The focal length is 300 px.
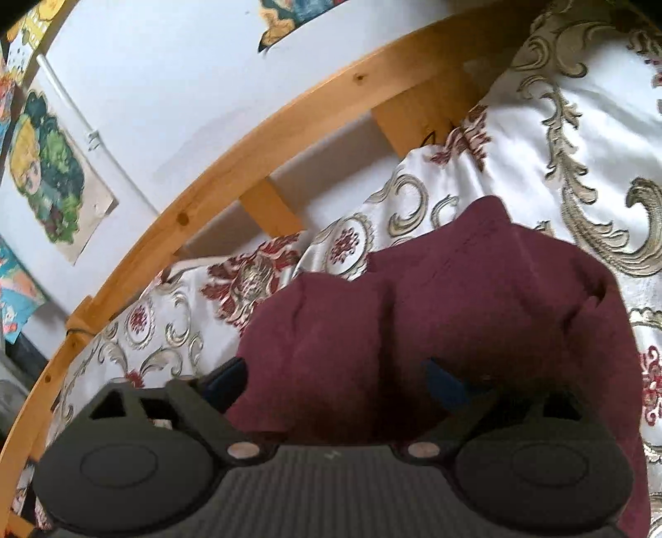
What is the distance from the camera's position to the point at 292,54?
30.4cm

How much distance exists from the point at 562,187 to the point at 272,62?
14.06 inches

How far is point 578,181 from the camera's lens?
0.446 ft

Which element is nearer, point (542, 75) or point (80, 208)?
point (542, 75)

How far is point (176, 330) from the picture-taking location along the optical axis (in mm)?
379

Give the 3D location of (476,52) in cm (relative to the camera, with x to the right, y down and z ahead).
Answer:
(15.1, -25.2, 23.0)

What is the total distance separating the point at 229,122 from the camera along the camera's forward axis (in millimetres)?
360

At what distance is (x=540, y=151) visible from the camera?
161 mm

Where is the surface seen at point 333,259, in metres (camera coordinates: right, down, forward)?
(-0.001, -0.028, 0.296)

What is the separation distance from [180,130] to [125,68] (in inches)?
6.17

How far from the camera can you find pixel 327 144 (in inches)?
13.34

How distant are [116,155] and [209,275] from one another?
0.909 feet

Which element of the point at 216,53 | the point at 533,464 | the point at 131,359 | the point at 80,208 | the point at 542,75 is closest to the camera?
the point at 533,464

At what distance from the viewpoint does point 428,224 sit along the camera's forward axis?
232mm

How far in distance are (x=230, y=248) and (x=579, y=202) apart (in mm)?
418

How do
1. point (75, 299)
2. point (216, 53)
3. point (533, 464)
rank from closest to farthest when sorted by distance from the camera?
point (533, 464), point (216, 53), point (75, 299)

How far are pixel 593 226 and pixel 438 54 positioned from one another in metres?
0.24

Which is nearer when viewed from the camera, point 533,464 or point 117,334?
point 533,464

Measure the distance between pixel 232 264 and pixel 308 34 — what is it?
327 millimetres

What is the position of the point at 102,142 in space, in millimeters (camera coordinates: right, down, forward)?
(-388, -244, 362)

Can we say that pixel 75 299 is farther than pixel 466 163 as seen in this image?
Yes

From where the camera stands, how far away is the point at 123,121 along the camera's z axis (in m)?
0.35

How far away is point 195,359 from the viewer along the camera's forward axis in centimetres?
35.8
